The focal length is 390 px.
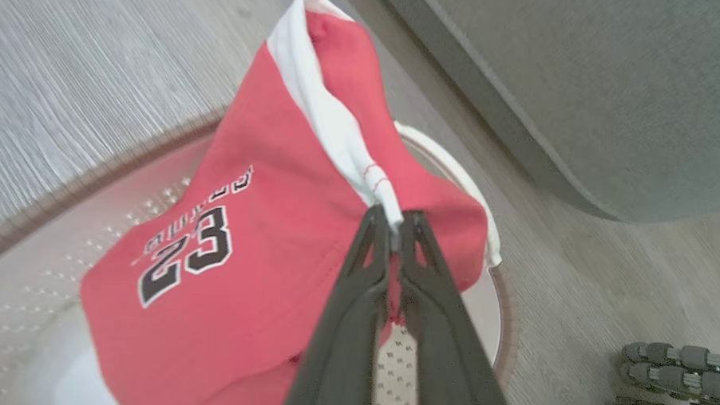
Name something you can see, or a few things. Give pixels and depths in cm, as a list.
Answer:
- red garment (240, 254): 14.1 cm
- basket (14, 293): 22.0 cm

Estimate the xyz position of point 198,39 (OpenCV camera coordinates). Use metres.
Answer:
(-0.157, -0.160, 0.387)

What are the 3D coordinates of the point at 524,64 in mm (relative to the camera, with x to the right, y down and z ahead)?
(128, -107, 286)

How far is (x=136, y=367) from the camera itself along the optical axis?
150 mm

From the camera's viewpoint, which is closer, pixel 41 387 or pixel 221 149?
pixel 221 149

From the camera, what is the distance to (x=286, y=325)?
0.122 metres

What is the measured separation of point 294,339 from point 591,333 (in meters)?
0.446

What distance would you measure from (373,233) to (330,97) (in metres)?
0.048

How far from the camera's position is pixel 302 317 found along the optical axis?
120mm

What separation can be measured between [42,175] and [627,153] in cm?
45.7

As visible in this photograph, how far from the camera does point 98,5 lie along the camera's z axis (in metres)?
0.369

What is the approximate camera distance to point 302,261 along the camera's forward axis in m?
0.127

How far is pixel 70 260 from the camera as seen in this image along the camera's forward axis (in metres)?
0.239

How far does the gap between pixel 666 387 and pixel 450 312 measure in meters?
0.400

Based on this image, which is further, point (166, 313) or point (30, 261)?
point (30, 261)

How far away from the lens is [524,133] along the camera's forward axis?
33.7 cm

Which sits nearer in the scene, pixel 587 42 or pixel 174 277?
pixel 174 277

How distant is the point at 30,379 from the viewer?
0.260 meters
